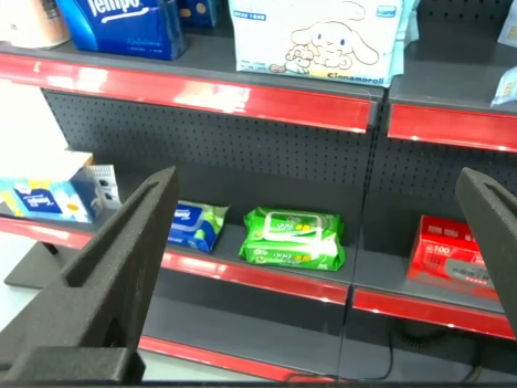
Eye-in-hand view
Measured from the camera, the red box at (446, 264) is 67.5 cm away.
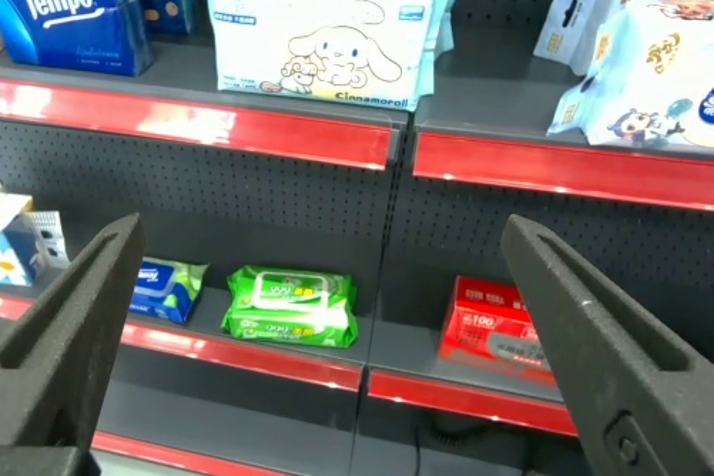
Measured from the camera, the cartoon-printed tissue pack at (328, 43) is 43.0 cm away.
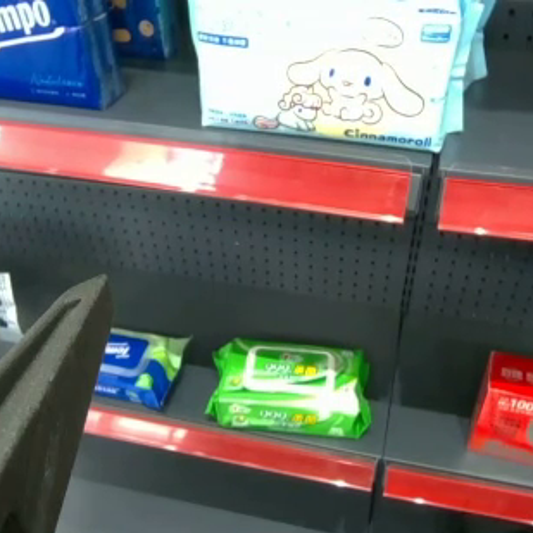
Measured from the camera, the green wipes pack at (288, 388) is 70.6 cm away.
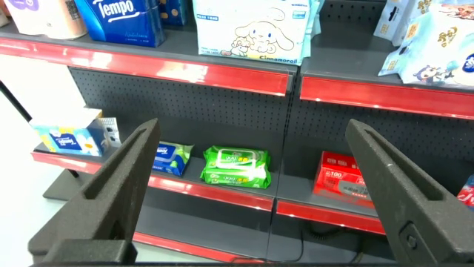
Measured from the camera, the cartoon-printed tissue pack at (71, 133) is 74.0 cm away.
